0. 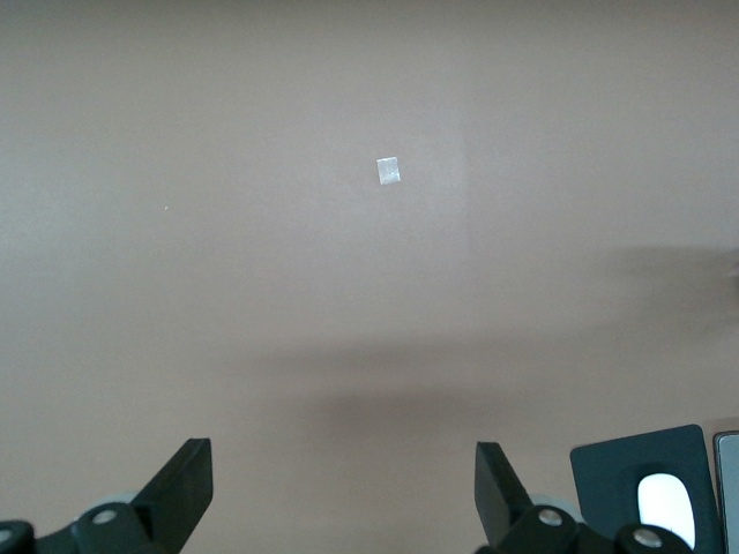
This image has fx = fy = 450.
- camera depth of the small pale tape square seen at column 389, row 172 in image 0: 53.9 centimeters
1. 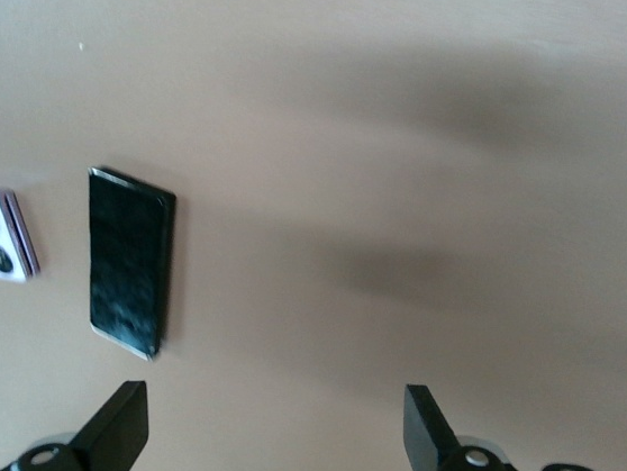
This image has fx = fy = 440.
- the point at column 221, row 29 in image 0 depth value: 53.5 centimeters
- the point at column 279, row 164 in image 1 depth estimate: 27.3 centimeters
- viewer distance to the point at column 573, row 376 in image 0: 54.7 centimeters
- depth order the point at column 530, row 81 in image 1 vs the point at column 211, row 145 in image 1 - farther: the point at column 211, row 145 in image 1
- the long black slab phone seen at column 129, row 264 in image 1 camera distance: 34.2 centimeters
